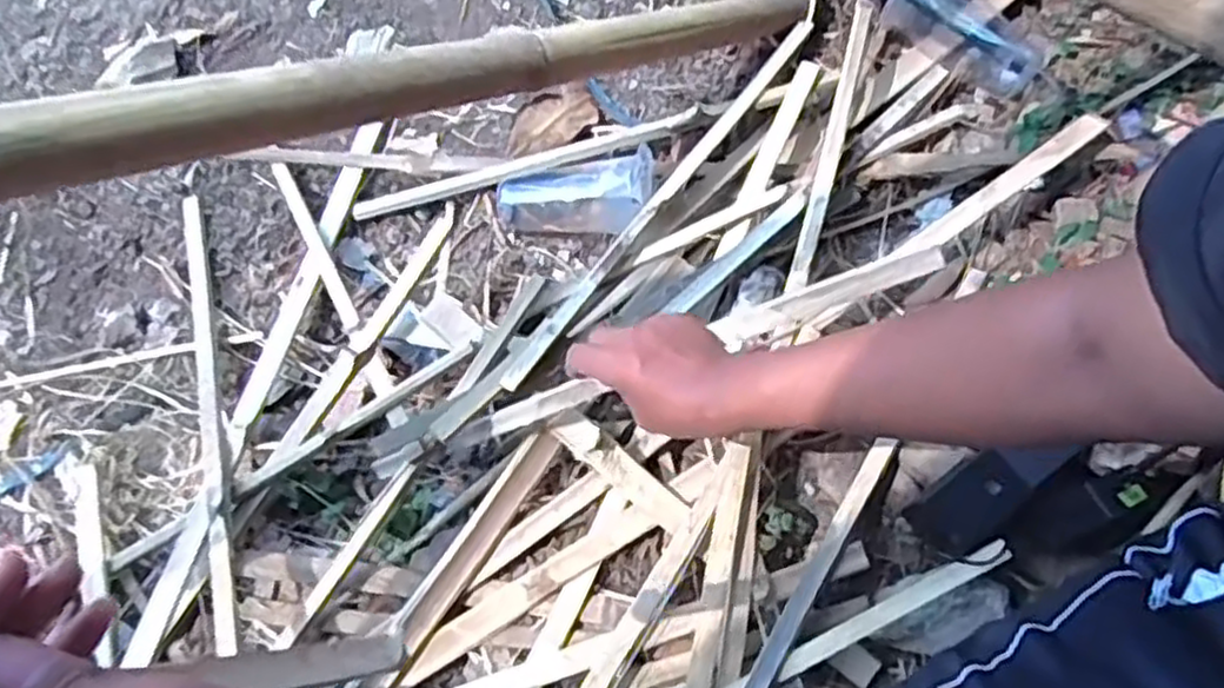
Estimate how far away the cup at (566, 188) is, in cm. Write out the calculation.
Opposite edges: (498, 216), (654, 181)
Real size: about 16.5 cm
Apparent size = sqrt((654 - 498)^2 + (216 - 181)^2) = 160 px
Focal length: about 850 px
Distance = focal length * real size / apparent size = 850 * 16.5 / 160 = 87.7 cm
